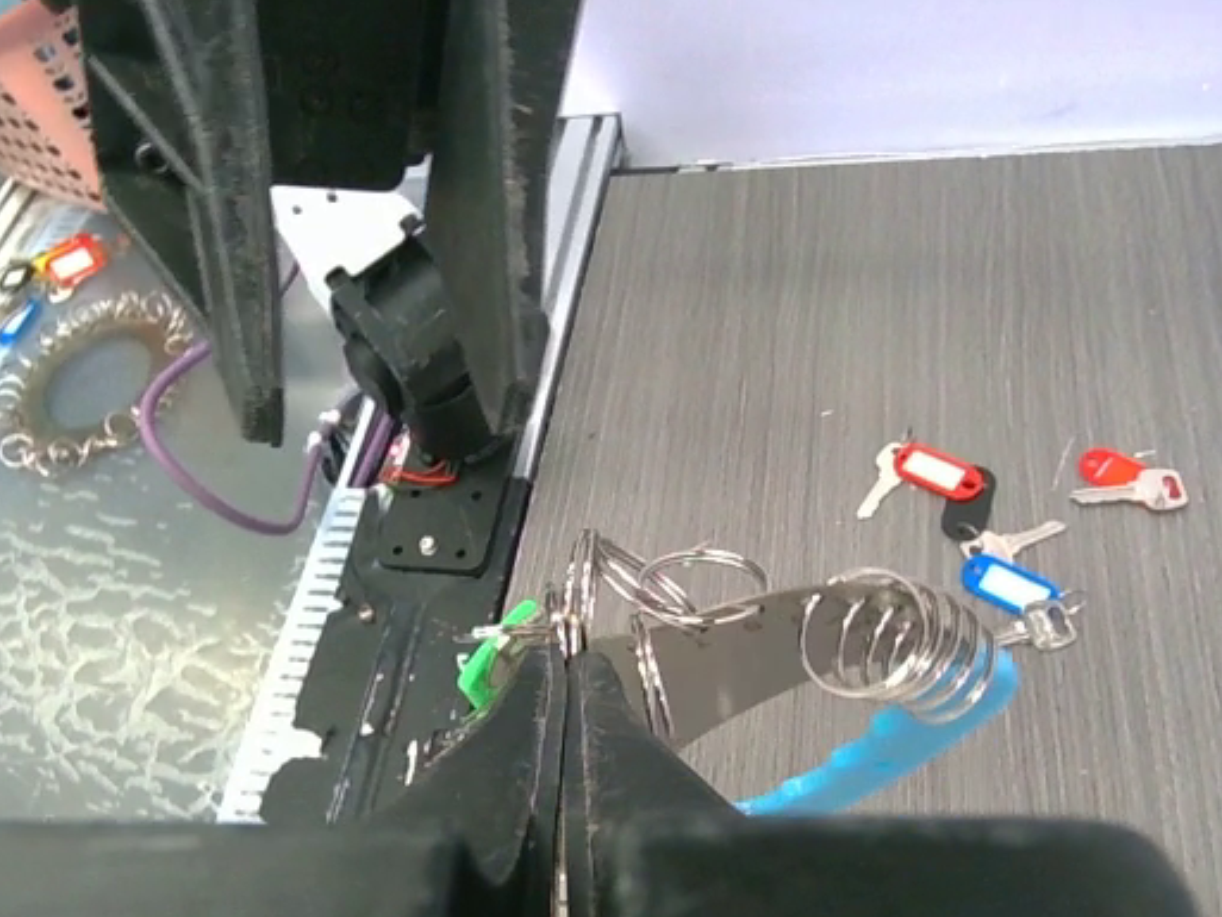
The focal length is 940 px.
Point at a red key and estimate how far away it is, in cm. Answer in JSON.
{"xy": [923, 465], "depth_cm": 50.9}
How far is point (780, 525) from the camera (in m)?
0.515
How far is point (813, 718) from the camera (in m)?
0.458
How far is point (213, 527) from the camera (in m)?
0.599
